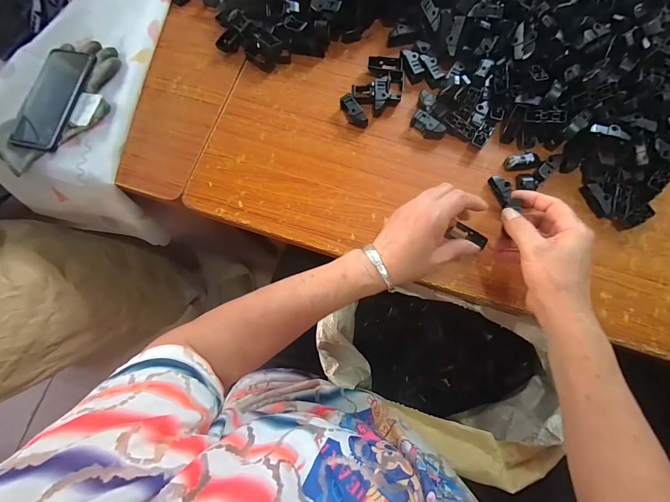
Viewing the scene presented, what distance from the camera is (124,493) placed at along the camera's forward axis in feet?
0.577

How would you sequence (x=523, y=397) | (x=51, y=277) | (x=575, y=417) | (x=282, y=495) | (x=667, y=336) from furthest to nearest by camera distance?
(x=51, y=277) > (x=523, y=397) > (x=667, y=336) > (x=575, y=417) > (x=282, y=495)

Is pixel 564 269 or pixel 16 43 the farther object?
pixel 16 43

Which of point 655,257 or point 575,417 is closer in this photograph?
point 575,417

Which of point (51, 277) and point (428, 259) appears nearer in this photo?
point (428, 259)

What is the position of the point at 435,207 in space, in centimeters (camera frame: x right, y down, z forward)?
(10.5, -4.5, 33.2)

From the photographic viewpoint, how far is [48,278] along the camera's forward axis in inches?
21.23

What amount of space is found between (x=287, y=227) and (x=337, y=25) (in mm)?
313

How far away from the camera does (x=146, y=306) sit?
2.378 ft

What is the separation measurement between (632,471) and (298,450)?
266 mm

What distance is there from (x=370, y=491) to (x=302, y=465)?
0.056 m

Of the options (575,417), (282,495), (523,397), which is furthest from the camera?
(523,397)

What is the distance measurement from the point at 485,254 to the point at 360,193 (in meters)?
0.181

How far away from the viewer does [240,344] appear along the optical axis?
1.075 ft

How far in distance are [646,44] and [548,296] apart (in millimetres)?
341

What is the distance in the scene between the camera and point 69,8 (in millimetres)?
527

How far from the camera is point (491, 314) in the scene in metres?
0.443

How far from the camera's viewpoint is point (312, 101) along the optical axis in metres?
0.477

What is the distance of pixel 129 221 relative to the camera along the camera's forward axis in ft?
1.712

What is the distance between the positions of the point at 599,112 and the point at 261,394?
1.886 ft

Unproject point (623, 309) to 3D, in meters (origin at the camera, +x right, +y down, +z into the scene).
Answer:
(0.356, 0.071, 0.385)

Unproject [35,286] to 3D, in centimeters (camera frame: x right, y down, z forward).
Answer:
(-45.2, 5.2, 51.3)

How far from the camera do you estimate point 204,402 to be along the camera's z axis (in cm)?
27.7
